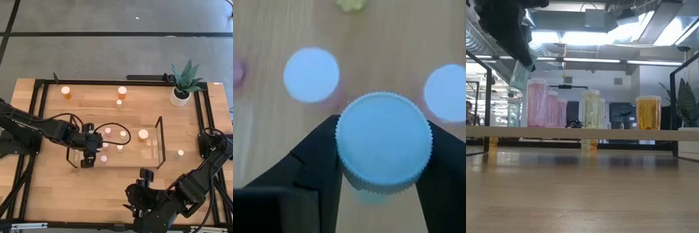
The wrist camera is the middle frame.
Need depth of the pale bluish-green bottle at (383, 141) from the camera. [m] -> 0.086 metres
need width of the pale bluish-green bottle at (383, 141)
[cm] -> 2.5 centimetres
